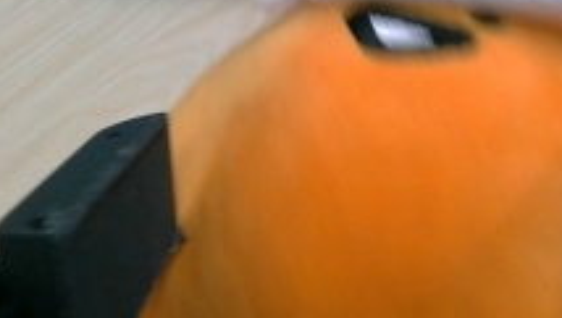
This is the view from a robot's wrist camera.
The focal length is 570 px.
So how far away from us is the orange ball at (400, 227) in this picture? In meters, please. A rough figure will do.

Estimated at 0.10m.

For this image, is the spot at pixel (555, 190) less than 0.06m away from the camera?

no

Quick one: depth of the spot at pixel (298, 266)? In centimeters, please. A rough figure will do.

Close to 10cm.

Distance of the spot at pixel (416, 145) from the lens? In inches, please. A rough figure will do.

It's roughly 4in from the lens.

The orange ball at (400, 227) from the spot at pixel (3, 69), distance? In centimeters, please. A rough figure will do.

~23cm

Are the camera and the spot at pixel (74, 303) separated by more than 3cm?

yes

